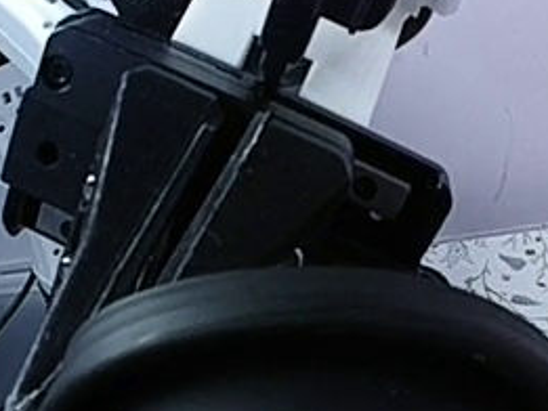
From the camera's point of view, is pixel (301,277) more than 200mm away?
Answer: no
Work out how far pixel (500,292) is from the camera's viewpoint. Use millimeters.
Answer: 694
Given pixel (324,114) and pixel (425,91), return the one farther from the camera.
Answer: pixel (425,91)
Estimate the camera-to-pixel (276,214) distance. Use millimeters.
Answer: 128
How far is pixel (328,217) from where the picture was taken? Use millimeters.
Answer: 138
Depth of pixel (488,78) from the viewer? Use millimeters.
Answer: 730
